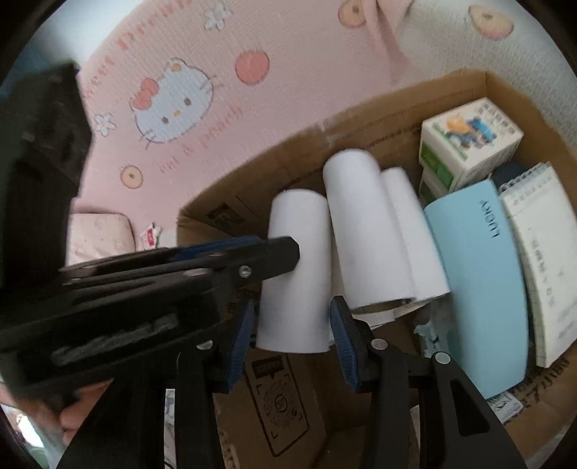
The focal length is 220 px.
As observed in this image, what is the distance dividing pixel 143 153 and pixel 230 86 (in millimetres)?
234

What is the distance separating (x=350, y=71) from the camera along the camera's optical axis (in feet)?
0.940

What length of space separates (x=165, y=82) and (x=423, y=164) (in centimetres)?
42.8

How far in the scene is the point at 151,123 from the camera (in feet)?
1.092

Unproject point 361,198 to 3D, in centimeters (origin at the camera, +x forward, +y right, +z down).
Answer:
(12.3, 4.2, -2.7)

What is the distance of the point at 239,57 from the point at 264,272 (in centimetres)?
38.1

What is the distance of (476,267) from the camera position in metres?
0.098

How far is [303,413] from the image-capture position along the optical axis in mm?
165

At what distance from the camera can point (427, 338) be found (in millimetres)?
158

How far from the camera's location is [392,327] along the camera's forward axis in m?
0.210

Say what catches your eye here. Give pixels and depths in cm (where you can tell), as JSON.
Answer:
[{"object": "box", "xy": [361, 119], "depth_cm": 12.5}, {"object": "pink pouch", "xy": [97, 235]}, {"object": "small red-white packet", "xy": [150, 236], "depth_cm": 48.2}]

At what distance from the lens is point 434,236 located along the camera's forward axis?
124 mm

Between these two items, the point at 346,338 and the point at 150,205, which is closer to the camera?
the point at 346,338

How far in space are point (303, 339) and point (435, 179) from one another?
14.4 cm

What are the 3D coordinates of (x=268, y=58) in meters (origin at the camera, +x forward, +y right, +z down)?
(0.279, -0.037, -0.318)

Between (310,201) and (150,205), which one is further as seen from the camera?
(150,205)

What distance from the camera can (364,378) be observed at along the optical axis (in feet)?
0.210

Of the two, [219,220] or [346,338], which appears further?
[219,220]
